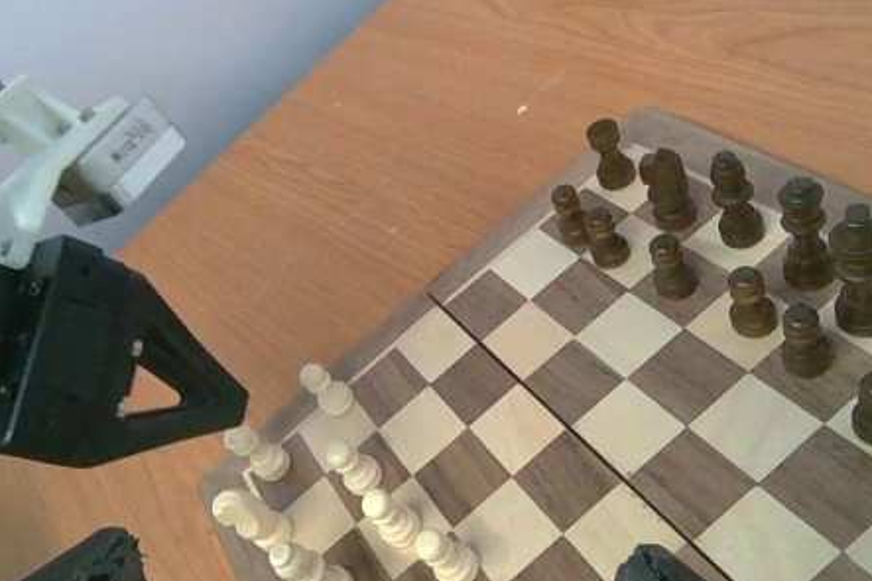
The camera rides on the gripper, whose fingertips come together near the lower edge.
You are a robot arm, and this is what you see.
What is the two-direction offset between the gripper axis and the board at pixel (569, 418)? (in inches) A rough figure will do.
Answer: 3 in to the right and 4 in down
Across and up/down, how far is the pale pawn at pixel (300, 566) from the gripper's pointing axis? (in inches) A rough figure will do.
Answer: 1 in to the left and 5 in down
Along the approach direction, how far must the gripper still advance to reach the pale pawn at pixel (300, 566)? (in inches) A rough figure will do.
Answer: 5 in
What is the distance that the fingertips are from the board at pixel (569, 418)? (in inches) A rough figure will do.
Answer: 8 in
